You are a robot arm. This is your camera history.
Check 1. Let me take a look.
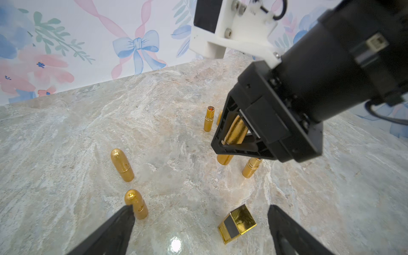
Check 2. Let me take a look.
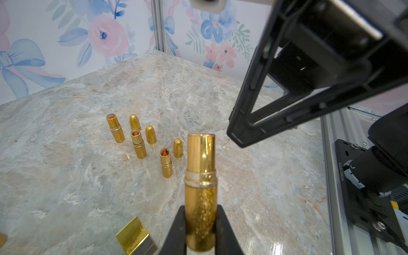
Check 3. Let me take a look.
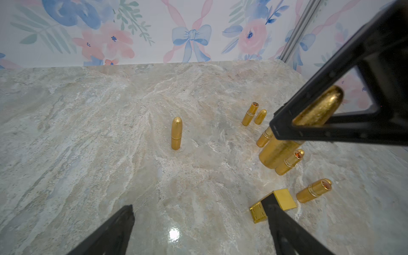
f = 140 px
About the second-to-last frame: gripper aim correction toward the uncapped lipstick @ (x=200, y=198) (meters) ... 0.000 to the left, 0.026 up
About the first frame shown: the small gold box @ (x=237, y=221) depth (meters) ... 0.159
